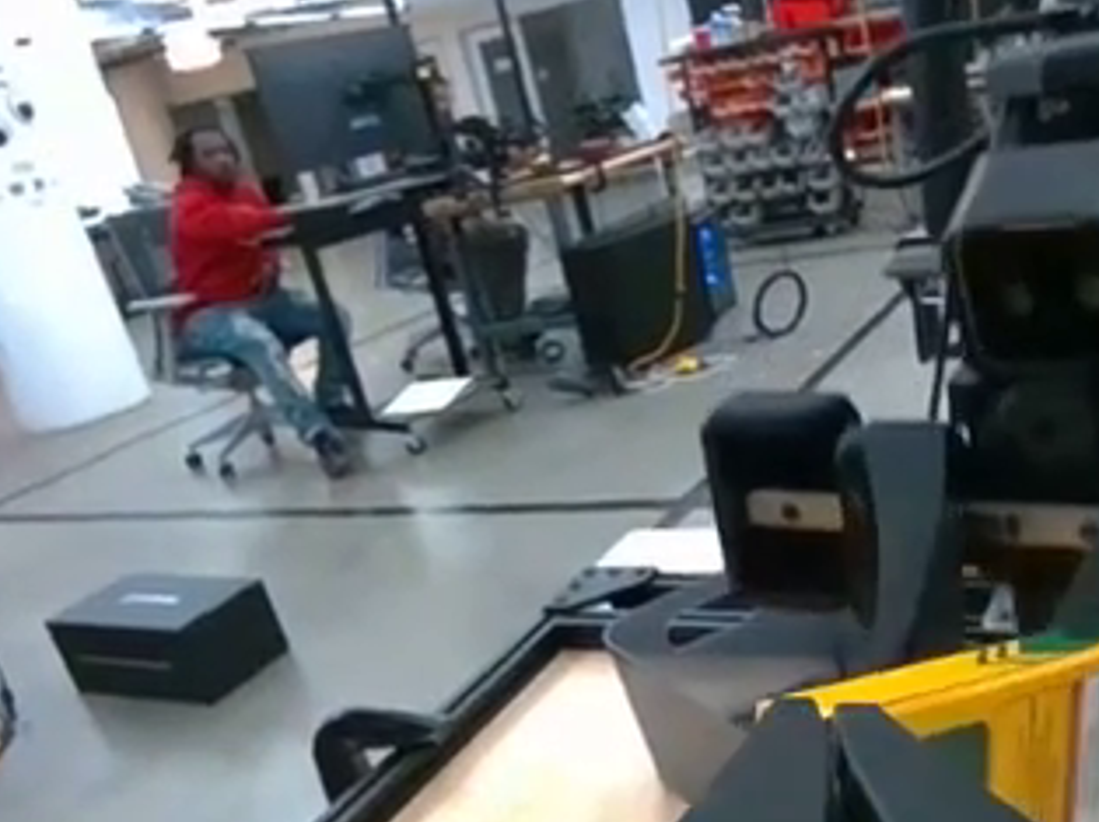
At full length, the box located at <169, 638> measures close to 0.60m.
Seen from the camera, the box located at <169, 638> lies at a depth of 2.68m.
